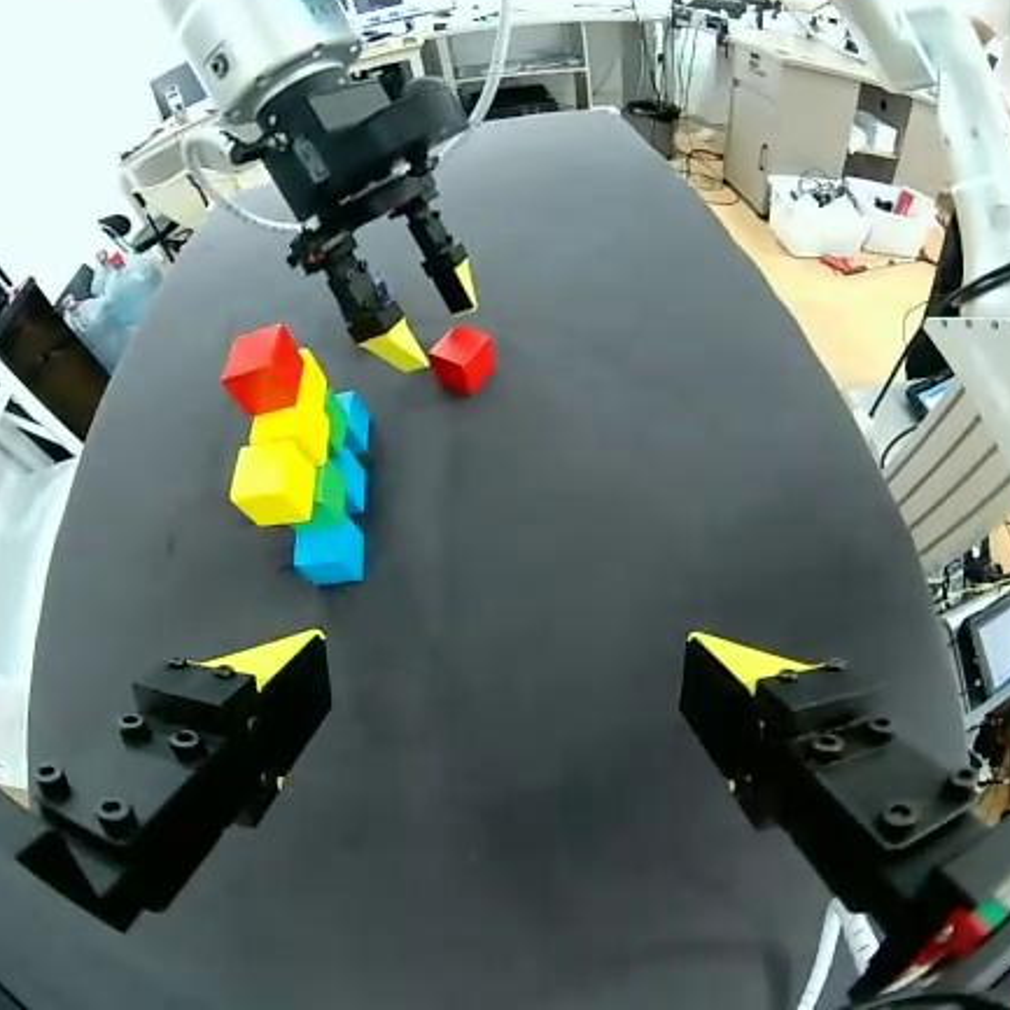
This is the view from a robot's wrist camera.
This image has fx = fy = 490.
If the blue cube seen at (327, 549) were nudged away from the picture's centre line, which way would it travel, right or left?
Left

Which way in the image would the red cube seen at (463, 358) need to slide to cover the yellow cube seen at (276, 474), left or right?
Left

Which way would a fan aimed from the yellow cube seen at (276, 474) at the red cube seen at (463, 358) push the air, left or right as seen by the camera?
Right

